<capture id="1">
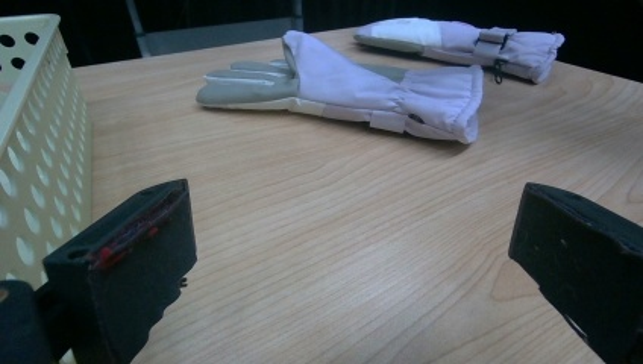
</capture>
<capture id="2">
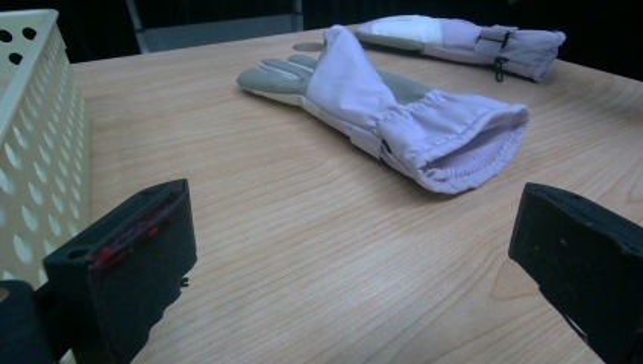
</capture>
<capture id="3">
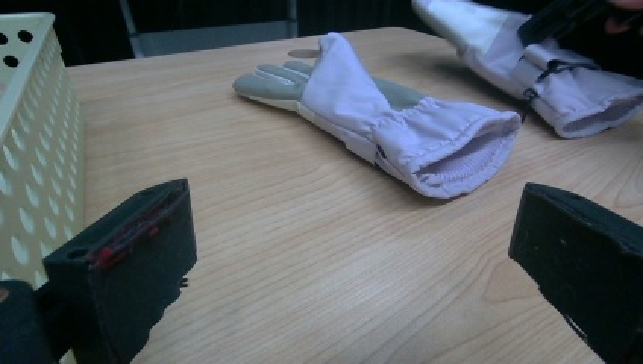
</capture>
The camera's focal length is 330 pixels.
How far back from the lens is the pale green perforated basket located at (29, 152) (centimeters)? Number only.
12.9
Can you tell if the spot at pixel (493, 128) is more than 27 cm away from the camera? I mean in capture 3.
No
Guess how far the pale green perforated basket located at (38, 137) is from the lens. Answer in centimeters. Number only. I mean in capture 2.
13.9
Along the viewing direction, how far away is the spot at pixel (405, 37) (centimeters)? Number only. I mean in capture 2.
40.7
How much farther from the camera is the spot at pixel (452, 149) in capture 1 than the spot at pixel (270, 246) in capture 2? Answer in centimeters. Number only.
7.9
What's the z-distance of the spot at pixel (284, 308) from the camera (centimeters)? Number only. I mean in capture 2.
14.2
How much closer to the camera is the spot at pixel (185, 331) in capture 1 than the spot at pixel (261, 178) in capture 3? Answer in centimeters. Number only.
8.7
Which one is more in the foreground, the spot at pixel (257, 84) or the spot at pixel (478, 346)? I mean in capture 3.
spot at pixel (478, 346)
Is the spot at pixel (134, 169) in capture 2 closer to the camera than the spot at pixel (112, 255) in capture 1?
No
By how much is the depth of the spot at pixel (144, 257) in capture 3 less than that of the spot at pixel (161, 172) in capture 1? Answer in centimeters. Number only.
15.9
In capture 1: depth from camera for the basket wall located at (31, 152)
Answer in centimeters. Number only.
12.6
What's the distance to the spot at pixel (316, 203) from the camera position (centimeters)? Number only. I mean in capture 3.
20.2
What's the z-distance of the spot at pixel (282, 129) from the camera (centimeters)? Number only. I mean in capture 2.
26.9
